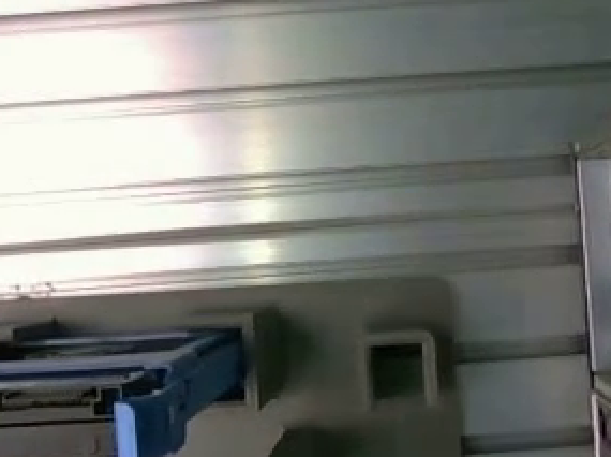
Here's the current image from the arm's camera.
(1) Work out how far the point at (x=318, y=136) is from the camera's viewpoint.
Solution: 37.6 cm
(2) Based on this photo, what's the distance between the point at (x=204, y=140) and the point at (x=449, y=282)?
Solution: 12.4 cm
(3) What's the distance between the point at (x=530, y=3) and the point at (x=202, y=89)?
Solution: 15.0 cm
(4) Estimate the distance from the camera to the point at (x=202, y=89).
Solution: 38.2 cm
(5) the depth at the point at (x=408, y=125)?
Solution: 37.1 cm
